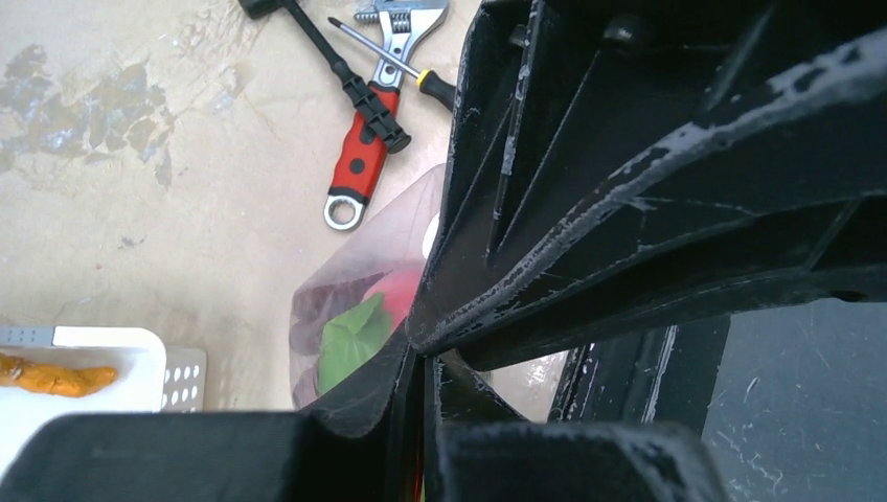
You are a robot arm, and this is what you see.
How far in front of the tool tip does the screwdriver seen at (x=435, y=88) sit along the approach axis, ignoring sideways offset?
approximately 28.6 centimetres
